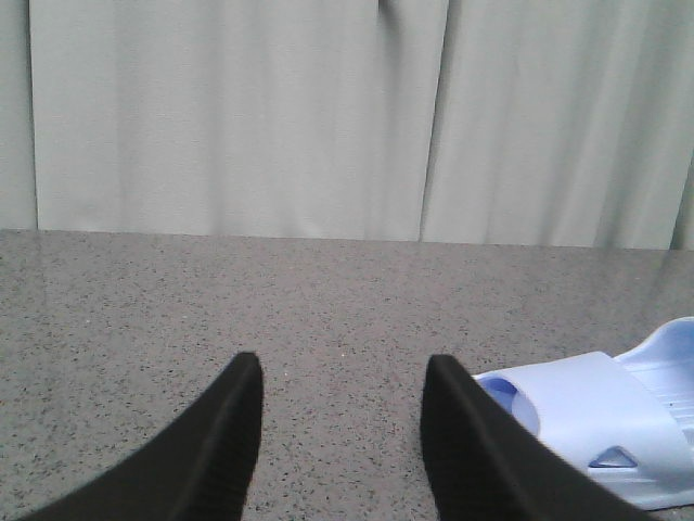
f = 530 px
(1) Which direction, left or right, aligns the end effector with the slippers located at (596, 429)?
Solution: right
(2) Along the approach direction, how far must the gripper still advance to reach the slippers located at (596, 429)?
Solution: roughly 5.6 in
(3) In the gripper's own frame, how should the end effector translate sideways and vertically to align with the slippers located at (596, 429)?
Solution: 5.5 in to the right / 5.1 in down
